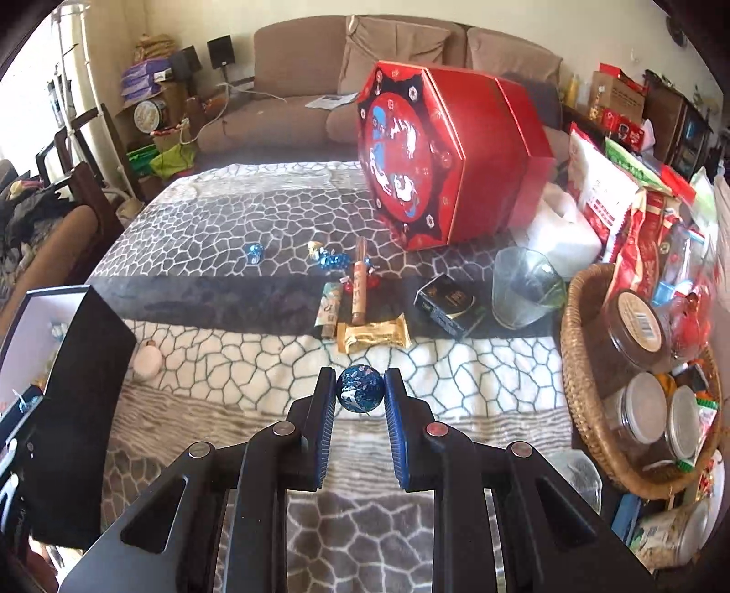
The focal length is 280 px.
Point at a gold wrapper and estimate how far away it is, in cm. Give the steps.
Position in the image: (353, 338)
Opposite edges: (337, 339), (407, 330)
Apparent size = √((407 - 337)² + (339 - 330)²) = 71 px
Real size ≈ 7.9 cm
Depth = focal length × real size / apparent size = 280 × 7.9 / 71 = 31.2 cm
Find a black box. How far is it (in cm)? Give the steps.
Position in the image: (447, 301)
Opposite edges: (425, 284), (475, 326)
Apparent size = √((475 - 425)² + (326 - 284)²) = 65 px
Real size ≈ 7.5 cm
Depth = focal length × real size / apparent size = 280 × 7.5 / 65 = 32.3 cm
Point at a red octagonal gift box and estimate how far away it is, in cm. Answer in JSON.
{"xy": [457, 159], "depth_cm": 22.0}
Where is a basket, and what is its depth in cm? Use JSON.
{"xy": [589, 287], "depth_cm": 27.2}
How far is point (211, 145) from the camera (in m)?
0.97
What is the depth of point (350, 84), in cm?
109.5
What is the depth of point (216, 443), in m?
0.24
